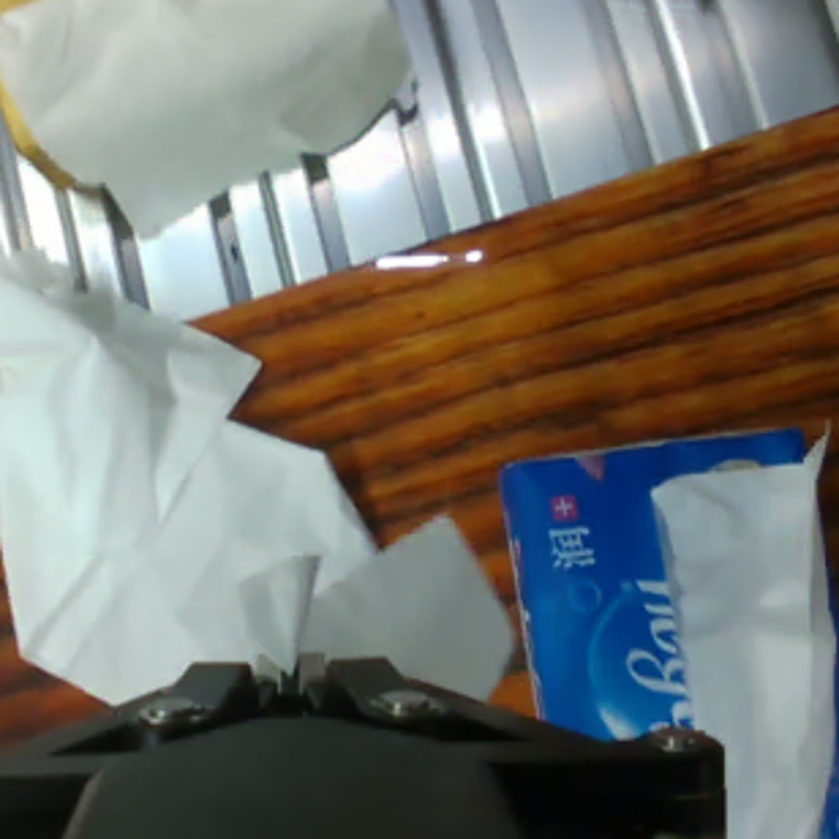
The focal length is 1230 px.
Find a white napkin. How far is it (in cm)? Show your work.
Location: (742, 529)
Edges: (682, 647), (835, 639)
Apparent size = √((835 − 682)² + (647 − 639)²) = 153 px
Physical size ≈ 4.4 cm
Distance from the camera = focal length × physical size ÷ apparent size = 1230 × 4.4 ÷ 153 = 35.4 cm
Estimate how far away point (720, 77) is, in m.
0.458
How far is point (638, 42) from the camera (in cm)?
46.4
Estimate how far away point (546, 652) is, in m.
0.390
